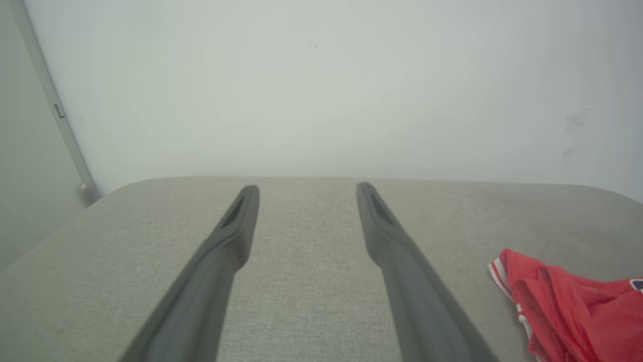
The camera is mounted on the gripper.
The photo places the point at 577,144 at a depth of 0.676 metres.
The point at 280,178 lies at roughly 0.512 metres from the camera.
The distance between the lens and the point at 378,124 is 0.651 metres.
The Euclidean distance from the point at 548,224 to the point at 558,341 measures 0.237 metres.
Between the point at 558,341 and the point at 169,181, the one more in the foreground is the point at 558,341.
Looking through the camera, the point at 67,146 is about 0.652 metres away.
